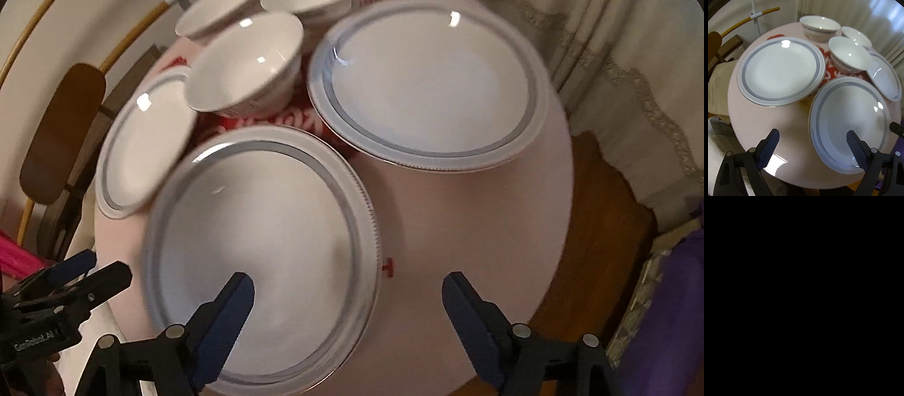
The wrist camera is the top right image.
<question>Would you say the back bowl @ (857, 37) lies more than 10 inches from where the camera is?</question>
<answer>yes</answer>
<question>Would you say point (802, 72) lies more than 6 inches from where the camera is?</question>
<answer>yes</answer>
<question>Would you say the round pink tabletop @ (755, 123) lies more than 5 inches from where the camera is?</question>
<answer>yes</answer>
<question>Would you say point (748, 61) lies more than 5 inches from where the camera is?</question>
<answer>yes</answer>
